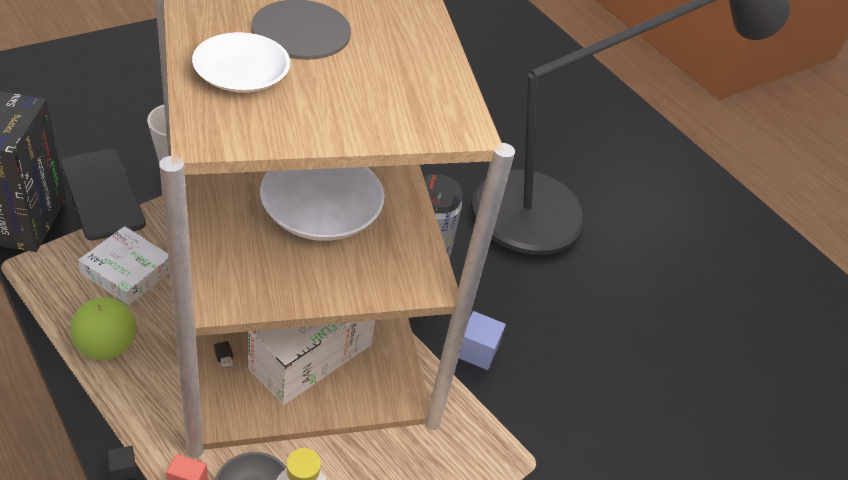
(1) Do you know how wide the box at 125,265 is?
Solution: It's about 85mm across.
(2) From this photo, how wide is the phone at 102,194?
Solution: Looks like 76mm.
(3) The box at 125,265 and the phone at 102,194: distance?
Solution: Looks like 148mm.
